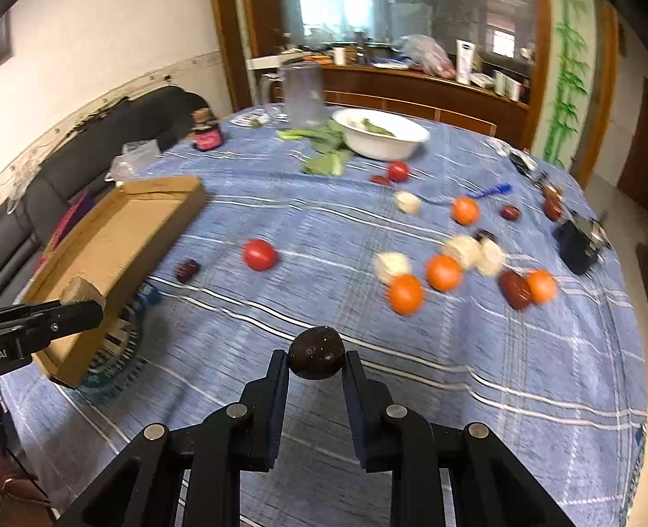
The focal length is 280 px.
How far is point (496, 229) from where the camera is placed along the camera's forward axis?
28.9 cm

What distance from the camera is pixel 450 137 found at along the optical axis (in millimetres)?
480

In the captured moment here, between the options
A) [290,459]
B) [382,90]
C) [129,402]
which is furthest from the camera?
[382,90]

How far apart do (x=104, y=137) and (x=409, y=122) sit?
124.8 centimetres

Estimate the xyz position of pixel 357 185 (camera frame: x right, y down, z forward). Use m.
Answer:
(0.044, -0.101, 0.343)

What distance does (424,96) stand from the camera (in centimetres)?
76.9

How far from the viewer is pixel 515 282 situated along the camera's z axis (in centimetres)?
21.1

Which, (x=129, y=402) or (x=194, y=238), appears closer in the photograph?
(x=129, y=402)

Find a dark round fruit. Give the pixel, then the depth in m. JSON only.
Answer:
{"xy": [316, 353], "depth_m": 0.111}

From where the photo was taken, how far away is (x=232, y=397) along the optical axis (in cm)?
17.4

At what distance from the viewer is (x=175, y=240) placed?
0.30 metres

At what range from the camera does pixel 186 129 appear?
1.15 m

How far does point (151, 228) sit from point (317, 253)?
0.24 metres

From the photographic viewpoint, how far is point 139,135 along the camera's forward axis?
3.187 ft

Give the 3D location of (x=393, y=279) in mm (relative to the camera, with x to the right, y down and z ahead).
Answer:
(56, 13, 218)

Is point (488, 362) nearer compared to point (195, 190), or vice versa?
point (488, 362)

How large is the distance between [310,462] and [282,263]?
17.9 cm

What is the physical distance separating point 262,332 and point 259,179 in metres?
0.24
